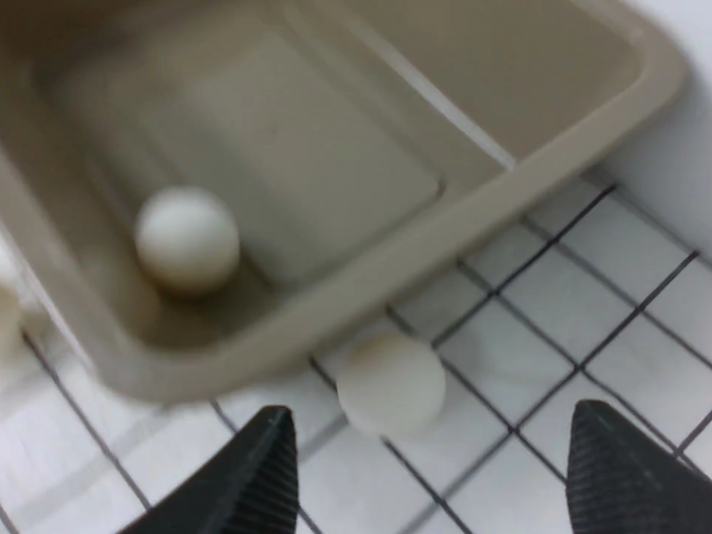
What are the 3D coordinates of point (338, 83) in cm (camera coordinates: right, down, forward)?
(-0.9, -10.0, 36.9)

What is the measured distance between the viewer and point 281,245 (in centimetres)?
31.7

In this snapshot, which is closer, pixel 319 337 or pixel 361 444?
pixel 319 337

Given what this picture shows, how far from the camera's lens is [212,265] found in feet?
0.943

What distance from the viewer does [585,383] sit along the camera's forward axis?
0.897 ft

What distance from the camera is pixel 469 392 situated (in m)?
0.276

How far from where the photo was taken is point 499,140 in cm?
33.5

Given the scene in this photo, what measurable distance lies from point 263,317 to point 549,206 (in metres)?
0.145

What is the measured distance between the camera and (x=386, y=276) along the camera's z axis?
201mm

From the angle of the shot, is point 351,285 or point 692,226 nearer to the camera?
point 351,285

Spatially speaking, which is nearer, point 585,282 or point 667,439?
point 667,439

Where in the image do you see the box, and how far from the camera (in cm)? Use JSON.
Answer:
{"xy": [396, 255], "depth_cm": 20.5}

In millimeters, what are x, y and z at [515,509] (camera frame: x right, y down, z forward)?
(60, 92, 250)

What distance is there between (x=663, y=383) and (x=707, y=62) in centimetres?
12.8

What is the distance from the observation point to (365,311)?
0.196 metres

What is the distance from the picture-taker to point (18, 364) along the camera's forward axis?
30.0 cm

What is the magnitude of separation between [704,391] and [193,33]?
0.327 meters

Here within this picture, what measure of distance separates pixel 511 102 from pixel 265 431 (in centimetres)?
25.2
